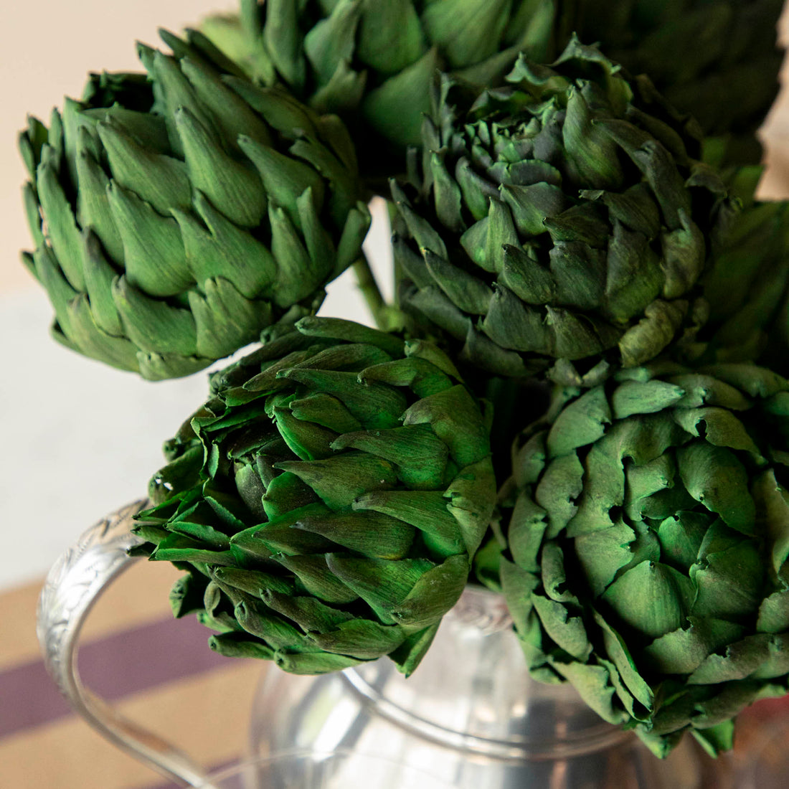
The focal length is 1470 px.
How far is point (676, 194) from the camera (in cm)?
38.2
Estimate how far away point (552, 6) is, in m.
0.419
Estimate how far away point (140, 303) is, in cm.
39.6
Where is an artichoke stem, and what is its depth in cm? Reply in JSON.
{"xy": [375, 298], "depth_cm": 45.7}
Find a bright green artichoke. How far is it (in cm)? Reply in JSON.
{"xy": [326, 498], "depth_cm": 36.3}
